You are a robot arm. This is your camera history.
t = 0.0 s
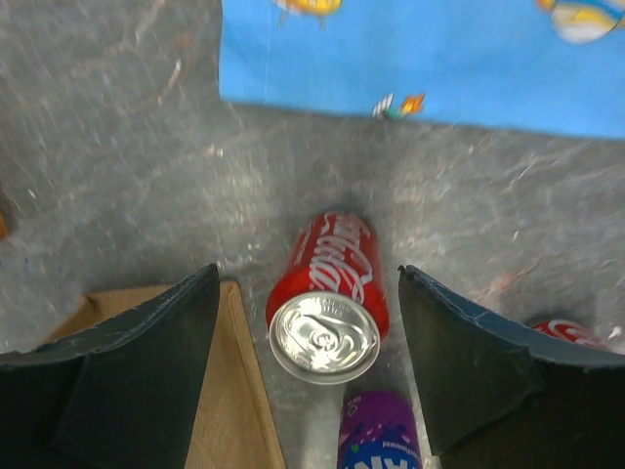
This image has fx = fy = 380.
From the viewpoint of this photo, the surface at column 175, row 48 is 26 centimetres away.
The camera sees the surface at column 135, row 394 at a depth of 8 centimetres.
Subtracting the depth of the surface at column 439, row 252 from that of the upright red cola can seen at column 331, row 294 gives -10 centimetres.
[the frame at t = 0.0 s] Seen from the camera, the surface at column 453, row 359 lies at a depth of 9 centimetres.
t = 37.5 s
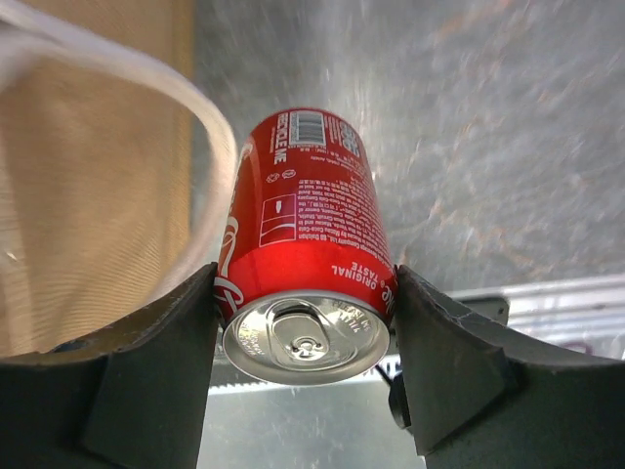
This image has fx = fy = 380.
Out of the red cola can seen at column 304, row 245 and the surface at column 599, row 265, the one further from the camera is the surface at column 599, row 265.
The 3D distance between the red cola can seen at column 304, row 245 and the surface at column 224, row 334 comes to 4 centimetres.
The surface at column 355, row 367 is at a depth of 13 centimetres.
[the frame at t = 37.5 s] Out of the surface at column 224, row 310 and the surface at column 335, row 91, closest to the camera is the surface at column 224, row 310.
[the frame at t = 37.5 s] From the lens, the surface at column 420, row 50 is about 32 centimetres away.
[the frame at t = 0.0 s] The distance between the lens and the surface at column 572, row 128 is 24 centimetres.
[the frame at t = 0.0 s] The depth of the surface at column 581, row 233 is 26 centimetres.
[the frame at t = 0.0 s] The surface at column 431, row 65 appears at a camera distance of 23 centimetres.
